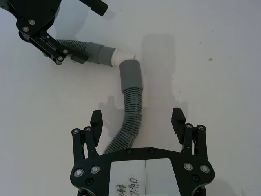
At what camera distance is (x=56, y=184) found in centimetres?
17.8

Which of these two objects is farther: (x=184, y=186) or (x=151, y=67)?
(x=151, y=67)

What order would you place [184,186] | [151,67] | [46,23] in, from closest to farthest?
[184,186]
[46,23]
[151,67]

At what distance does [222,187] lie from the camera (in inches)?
6.15

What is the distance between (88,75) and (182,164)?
0.15 meters

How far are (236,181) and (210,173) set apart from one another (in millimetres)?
87

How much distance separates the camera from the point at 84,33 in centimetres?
22.2

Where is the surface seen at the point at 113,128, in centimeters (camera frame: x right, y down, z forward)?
(-2.1, 3.6, 18.8)

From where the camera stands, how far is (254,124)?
0.17 m

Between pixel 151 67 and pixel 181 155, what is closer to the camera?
pixel 181 155

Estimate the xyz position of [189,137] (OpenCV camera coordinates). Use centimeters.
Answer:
(5.0, 3.4, 13.9)

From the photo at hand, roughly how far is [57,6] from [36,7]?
0.061 feet

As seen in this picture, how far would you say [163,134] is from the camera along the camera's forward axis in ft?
0.58

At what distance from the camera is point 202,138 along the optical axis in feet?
0.46

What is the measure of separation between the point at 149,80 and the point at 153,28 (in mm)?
74

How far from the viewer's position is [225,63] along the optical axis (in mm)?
187

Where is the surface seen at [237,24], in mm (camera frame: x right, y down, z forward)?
(133, -92, 198)

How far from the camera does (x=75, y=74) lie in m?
0.21

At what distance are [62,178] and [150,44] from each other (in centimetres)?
19.1

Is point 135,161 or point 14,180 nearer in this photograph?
point 135,161

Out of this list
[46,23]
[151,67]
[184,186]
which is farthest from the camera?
[151,67]

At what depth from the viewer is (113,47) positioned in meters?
0.21

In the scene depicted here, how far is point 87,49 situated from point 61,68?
0.149ft
